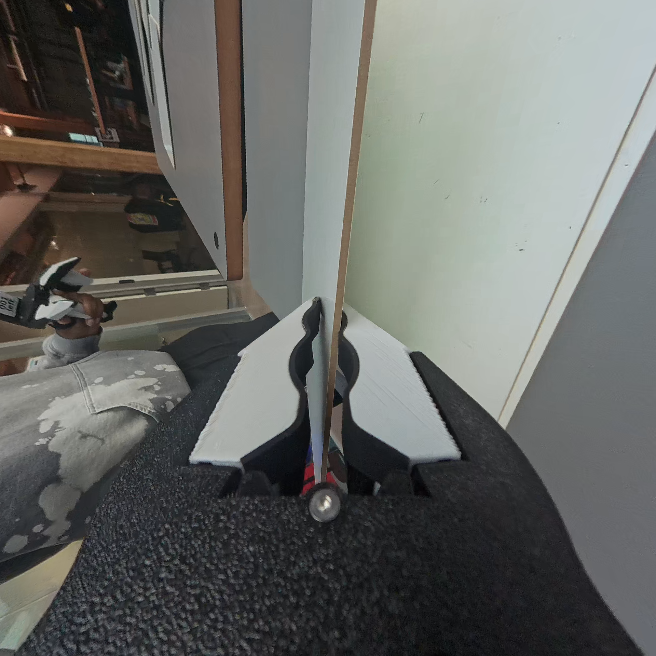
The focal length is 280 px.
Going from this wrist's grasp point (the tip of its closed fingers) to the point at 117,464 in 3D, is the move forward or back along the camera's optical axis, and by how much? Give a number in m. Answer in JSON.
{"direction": "forward", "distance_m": 0.284}

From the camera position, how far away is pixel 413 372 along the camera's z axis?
8.8 centimetres

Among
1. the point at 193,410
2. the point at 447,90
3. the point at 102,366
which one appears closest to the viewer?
the point at 193,410

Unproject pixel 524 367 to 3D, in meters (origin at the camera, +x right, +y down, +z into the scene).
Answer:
(0.103, 0.020, 0.144)

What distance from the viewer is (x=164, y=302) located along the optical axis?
345.8 centimetres

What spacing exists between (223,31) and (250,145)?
0.410 ft

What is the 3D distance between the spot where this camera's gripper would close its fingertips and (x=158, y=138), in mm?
1333

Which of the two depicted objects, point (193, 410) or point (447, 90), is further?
point (447, 90)

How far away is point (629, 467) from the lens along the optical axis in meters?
0.116

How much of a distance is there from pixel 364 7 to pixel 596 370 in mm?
157

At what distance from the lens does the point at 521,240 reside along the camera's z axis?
0.135 meters

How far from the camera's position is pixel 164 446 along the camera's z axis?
0.066m

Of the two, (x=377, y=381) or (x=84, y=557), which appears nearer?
(x=84, y=557)

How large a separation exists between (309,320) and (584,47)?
149mm

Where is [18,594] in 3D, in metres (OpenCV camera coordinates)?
(-1.945, 1.678, 1.732)

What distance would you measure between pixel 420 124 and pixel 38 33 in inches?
263.95

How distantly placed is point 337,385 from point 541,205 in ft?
0.768

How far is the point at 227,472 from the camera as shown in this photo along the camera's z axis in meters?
0.061

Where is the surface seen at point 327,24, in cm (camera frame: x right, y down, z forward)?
(0.0, -11.2, 10.1)

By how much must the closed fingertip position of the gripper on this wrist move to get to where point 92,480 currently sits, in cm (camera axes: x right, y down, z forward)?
(-34.6, 23.7, 25.0)

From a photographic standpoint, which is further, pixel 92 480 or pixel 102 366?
pixel 102 366

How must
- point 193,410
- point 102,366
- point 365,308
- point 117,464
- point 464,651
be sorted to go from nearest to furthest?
point 464,651, point 193,410, point 365,308, point 117,464, point 102,366

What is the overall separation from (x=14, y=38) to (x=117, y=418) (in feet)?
21.540

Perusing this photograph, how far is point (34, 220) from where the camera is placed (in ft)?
15.538

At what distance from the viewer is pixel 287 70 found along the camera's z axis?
0.281m

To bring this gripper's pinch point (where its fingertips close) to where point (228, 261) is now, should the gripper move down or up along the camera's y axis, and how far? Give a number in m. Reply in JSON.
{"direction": "up", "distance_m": 0.114}

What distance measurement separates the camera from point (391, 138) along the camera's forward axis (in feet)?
0.617
